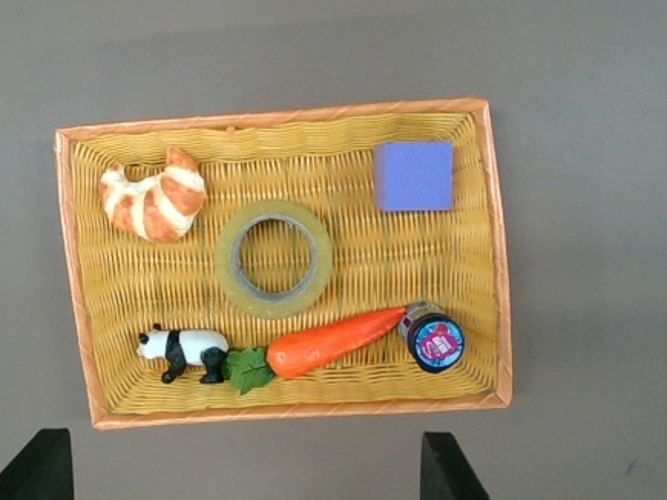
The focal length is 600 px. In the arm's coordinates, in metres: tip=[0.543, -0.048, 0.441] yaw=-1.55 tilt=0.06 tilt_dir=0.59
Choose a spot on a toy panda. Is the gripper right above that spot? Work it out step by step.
Toy panda: at (181, 347)
Spot straight below the gripper: (288, 287)
Gap right in the image ~ -0.106 m
Gap up in the image ~ -0.055 m
Image right, in the arm's axes = (cos(yaw), sin(yaw)) = (cos(-1.55), sin(-1.55)) = (0.021, -1.000)
Image up, in the arm's axes = (-sin(yaw), cos(yaw)) = (1.000, 0.021)
Move = gap right * image right + gap up * image up = -0.106 * (0.021, -1.000) + (-0.055) * (1.000, 0.021) = (-0.057, 0.105) m
Target = tip + move = (0.543, -0.048) + (-0.057, 0.105) = (0.486, 0.057) m
Distance to move = sqrt((-0.057)**2 + 0.105**2) = 0.119 m
Lined up (within 0.02 m)? 0.119 >= 0.02, so no
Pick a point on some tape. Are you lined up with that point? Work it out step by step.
Tape: at (270, 305)
Spot straight below the gripper: (288, 287)
Gap right in the image ~ -0.016 m
Gap up in the image ~ -0.013 m
Image right, in the arm's axes = (cos(yaw), sin(yaw)) = (cos(-1.55), sin(-1.55)) = (0.021, -1.000)
Image up, in the arm's axes = (-sin(yaw), cos(yaw)) = (1.000, 0.021)
Move = gap right * image right + gap up * image up = -0.016 * (0.021, -1.000) + (-0.013) * (1.000, 0.021) = (-0.013, 0.016) m
Target = tip + move = (0.543, -0.048) + (-0.013, 0.016) = (0.530, -0.032) m
Distance to move = sqrt((-0.013)**2 + 0.016**2) = 0.021 m
Lined up (within 0.02 m)? 0.021 >= 0.02, so no
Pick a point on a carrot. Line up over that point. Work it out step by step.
Carrot: at (307, 350)
Spot straight below the gripper: (288, 287)
Gap right in the image ~ 0.018 m
Gap up in the image ~ -0.059 m
Image right, in the arm's axes = (cos(yaw), sin(yaw)) = (cos(-1.55), sin(-1.55)) = (0.021, -1.000)
Image up, in the arm's axes = (-sin(yaw), cos(yaw)) = (1.000, 0.021)
Move = gap right * image right + gap up * image up = 0.018 * (0.021, -1.000) + (-0.059) * (1.000, 0.021) = (-0.059, -0.019) m
Target = tip + move = (0.543, -0.048) + (-0.059, -0.019) = (0.484, -0.067) m
Distance to move = sqrt((-0.059)**2 + (-0.019)**2) = 0.062 m
Lined up before moving (within 0.02 m)? 0.062 >= 0.02, so no
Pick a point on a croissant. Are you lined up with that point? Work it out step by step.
Croissant: at (158, 206)
Spot straight below the gripper: (288, 287)
Gap right in the image ~ -0.118 m
Gap up in the image ~ 0.083 m
Image right, in the arm's axes = (cos(yaw), sin(yaw)) = (cos(-1.55), sin(-1.55)) = (0.021, -1.000)
Image up, in the arm's axes = (-sin(yaw), cos(yaw)) = (1.000, 0.021)
Move = gap right * image right + gap up * image up = -0.118 * (0.021, -1.000) + 0.083 * (1.000, 0.021) = (0.081, 0.120) m
Target = tip + move = (0.543, -0.048) + (0.081, 0.120) = (0.624, 0.072) m
Distance to move = sqrt(0.081**2 + 0.120**2) = 0.145 m
Lined up (within 0.02 m)? 0.145 >= 0.02, so no
